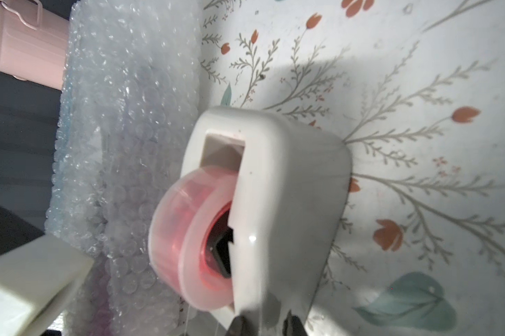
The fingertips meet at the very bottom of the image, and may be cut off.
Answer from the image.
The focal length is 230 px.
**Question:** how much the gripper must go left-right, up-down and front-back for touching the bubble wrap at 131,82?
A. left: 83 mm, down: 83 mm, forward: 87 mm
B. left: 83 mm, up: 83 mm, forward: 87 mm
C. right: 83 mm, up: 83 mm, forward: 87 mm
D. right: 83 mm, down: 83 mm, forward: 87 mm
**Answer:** B

